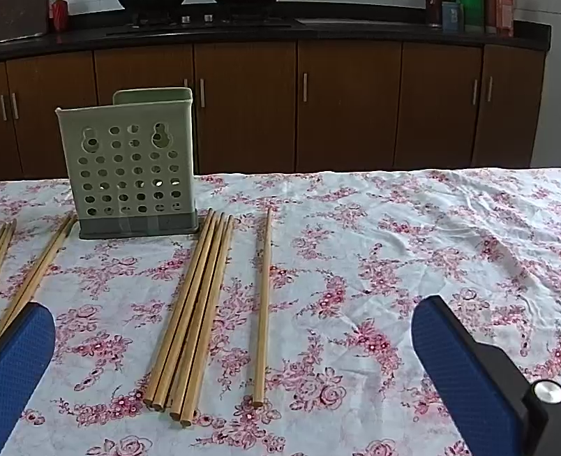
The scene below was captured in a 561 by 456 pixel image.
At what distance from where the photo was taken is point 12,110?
1.451 metres

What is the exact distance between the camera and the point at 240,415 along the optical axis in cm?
25.8

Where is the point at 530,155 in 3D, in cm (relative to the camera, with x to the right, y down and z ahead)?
(123.5, -31.6, 183.7)

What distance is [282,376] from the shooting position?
28.9 centimetres

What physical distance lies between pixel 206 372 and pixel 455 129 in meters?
1.730

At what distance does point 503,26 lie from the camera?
1.605 m

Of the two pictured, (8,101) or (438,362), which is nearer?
(438,362)

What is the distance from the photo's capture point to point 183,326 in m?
0.322

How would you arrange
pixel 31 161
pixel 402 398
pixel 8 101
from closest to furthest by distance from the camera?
pixel 402 398, pixel 8 101, pixel 31 161

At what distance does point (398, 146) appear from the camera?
1738 mm

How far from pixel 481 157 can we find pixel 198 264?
5.790 ft

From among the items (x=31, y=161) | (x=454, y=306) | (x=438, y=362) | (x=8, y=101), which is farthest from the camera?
(x=31, y=161)

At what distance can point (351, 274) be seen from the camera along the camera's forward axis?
0.397 metres

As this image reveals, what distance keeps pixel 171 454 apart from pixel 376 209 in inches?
14.96

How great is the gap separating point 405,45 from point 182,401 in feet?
5.293

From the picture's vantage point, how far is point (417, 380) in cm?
28.5

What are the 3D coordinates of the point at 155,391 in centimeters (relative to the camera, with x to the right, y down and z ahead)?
(-7.9, 10.9, 26.2)

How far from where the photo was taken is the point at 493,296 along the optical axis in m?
0.363

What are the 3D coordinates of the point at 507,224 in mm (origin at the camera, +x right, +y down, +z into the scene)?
(286, 2, 489)

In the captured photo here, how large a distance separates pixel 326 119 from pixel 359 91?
17.6cm

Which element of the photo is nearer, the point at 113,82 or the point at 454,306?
the point at 454,306

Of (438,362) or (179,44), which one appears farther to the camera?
(179,44)

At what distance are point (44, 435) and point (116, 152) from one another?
0.273 metres
